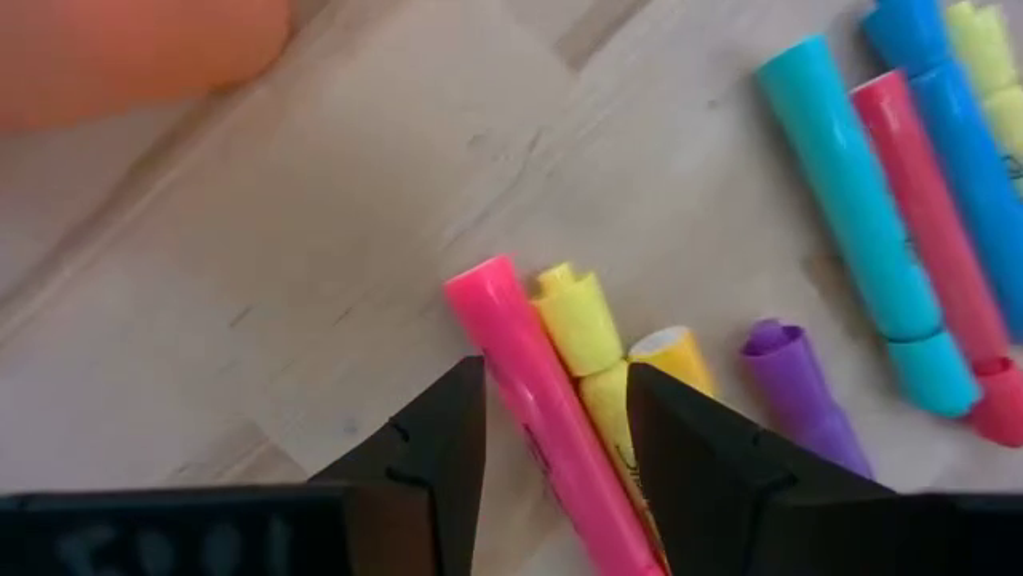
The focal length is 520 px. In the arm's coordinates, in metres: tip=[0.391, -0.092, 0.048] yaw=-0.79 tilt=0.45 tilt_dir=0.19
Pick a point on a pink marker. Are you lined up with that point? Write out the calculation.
Pink marker: at (544, 407)
Spot straight below the gripper: (537, 372)
Offset right in the picture: about 0.002 m
Offset up in the picture: about -0.009 m
Picture right, in the arm's axes = (cos(yaw), sin(yaw)) = (cos(-0.79), sin(-0.79)) = (0.704, -0.710)
Picture up, in the arm's axes = (-sin(yaw), cos(yaw)) = (0.710, 0.704)
Move = offset right * picture right + offset up * picture up = 0.002 * (0.704, -0.710) + (-0.009) * (0.710, 0.704) = (-0.005, -0.008) m
New position = tip + move = (0.391, -0.092) + (-0.005, -0.008) = (0.386, -0.100) m
Distance to move = sqrt((-0.005)^2 + (-0.008)^2) = 0.009 m
Lined up (within 0.02 m)? 0.009 < 0.02, so yes
